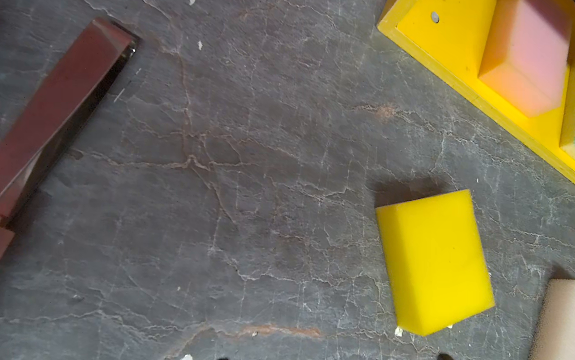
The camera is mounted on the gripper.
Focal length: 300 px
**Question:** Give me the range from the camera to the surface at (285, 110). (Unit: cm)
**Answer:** ~22.4 centimeters

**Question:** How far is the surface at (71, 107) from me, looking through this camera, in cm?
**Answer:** ~17.5 centimeters

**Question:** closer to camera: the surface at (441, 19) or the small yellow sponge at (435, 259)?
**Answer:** the small yellow sponge at (435, 259)

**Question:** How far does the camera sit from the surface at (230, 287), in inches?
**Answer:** ~7.6 inches

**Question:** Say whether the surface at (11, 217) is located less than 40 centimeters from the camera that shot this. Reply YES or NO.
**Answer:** YES

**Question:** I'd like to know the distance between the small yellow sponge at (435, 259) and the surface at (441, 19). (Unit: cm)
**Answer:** ~20.2 centimeters

